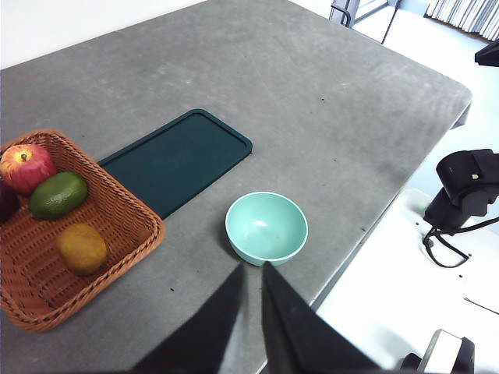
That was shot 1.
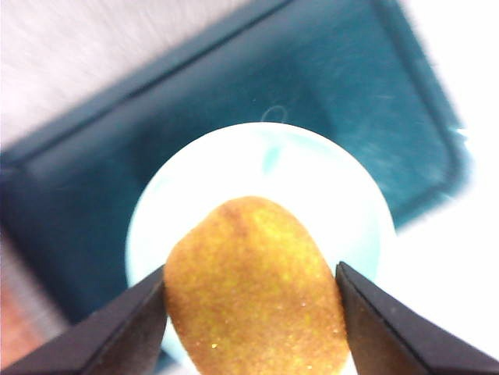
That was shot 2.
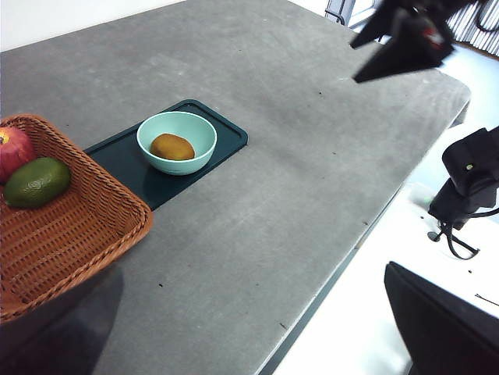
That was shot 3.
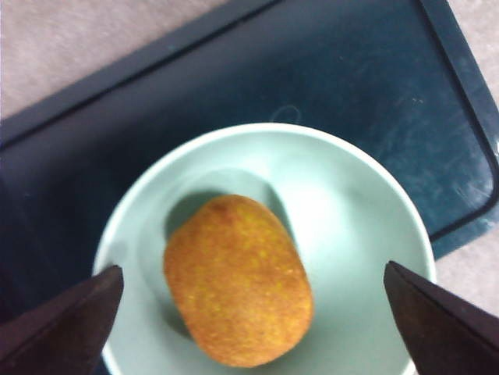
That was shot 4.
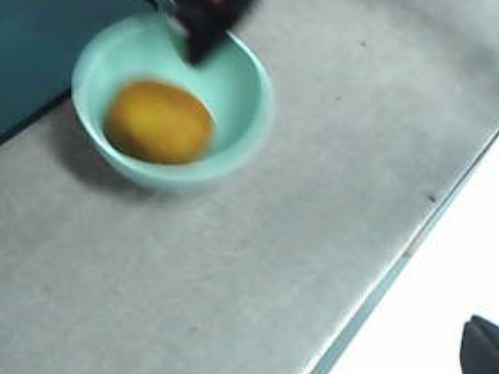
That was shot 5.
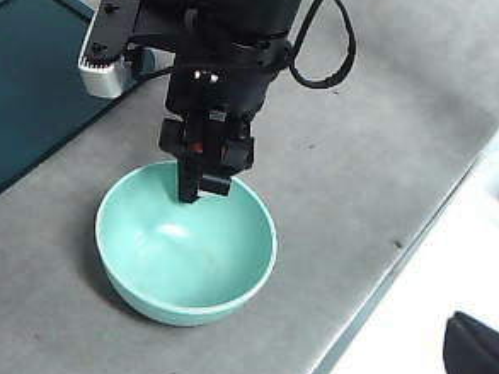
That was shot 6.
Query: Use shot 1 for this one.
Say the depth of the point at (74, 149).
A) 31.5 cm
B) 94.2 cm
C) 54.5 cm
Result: C
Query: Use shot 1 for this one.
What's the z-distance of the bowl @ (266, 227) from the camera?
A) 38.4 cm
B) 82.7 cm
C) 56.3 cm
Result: C
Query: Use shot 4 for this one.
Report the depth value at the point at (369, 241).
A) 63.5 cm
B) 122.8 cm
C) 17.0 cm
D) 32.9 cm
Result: C
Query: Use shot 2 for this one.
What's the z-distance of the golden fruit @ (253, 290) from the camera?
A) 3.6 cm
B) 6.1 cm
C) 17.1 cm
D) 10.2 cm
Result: D
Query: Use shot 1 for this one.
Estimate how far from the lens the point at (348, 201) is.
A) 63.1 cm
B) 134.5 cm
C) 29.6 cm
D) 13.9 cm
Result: A
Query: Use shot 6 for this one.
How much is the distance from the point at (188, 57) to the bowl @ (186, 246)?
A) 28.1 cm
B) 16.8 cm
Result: B
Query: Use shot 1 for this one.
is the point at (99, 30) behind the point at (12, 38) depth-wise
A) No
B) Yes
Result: B
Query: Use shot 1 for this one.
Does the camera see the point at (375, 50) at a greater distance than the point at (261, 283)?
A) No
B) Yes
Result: B
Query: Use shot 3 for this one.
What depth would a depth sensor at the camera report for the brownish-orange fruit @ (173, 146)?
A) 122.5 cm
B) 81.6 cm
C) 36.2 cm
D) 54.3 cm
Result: D
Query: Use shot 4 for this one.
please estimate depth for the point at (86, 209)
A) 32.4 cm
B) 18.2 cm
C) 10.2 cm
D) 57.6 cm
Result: B
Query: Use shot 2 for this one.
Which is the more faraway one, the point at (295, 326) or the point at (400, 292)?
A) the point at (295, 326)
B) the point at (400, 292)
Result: B
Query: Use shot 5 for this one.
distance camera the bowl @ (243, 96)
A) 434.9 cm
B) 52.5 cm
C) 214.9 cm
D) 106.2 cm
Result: B
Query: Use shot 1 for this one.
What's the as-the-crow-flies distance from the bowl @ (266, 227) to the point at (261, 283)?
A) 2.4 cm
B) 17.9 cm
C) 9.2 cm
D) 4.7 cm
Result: C
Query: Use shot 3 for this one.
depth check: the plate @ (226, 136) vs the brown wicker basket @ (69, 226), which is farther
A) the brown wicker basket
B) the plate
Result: B
